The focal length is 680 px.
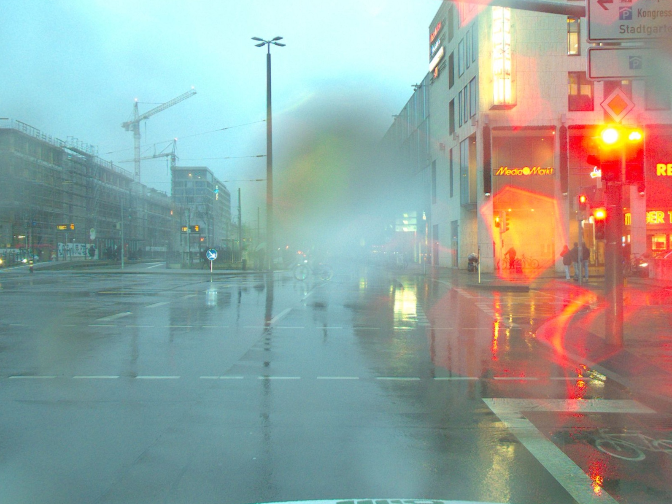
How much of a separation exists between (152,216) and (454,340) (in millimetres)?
25410

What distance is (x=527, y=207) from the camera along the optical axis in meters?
48.7

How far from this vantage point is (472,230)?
50.8 meters

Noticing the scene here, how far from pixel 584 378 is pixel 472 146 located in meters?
42.1

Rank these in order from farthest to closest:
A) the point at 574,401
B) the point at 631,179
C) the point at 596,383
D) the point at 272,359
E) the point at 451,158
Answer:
the point at 451,158
the point at 631,179
the point at 272,359
the point at 596,383
the point at 574,401

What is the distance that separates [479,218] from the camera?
149ft

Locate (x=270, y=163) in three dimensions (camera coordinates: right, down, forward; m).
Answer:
(-4.39, -5.68, 45.69)

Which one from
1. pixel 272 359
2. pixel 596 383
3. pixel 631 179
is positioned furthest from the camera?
pixel 631 179

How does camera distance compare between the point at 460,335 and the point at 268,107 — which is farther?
the point at 460,335

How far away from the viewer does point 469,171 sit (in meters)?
48.2

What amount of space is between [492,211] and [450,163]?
10251 mm

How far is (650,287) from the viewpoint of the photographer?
23.4 metres

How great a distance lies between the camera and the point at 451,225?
5425 centimetres

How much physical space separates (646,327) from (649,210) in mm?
42917

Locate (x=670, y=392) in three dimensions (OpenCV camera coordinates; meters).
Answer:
(3.55, 1.42, 7.15)

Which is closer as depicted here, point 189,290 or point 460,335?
point 189,290

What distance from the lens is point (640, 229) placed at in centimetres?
4475

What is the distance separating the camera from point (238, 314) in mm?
39404

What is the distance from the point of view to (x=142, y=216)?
38.5 meters

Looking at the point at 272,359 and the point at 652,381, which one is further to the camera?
the point at 272,359

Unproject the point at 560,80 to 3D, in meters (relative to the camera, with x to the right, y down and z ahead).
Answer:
(3.58, -2.60, 10.74)

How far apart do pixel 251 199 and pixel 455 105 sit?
67.5ft

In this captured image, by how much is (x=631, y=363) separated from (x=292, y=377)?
4517 millimetres
